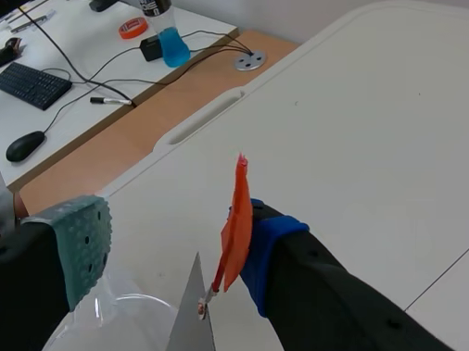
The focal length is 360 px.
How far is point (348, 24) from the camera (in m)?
0.420
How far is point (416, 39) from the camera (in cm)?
37.1
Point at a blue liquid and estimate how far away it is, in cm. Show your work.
Location: (176, 52)
Edges: (164, 29), (181, 64)
Apparent span = sqrt((181 - 164)^2 + (64 - 29)^2) = 39 px
Actual span ≈ 8.8 cm
Depth = focal length * actual span / apparent span = 360 * 8.8 / 39 = 81.2 cm
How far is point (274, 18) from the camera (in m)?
0.819
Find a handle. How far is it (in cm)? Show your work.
Location: (228, 98)
Edges: (153, 151), (242, 89)
Apparent span = sqrt((242 - 153)^2 + (151 - 89)^2) = 108 px
Actual span ≈ 12.6 cm
Depth = focal length * actual span / apparent span = 360 * 12.6 / 108 = 42.0 cm
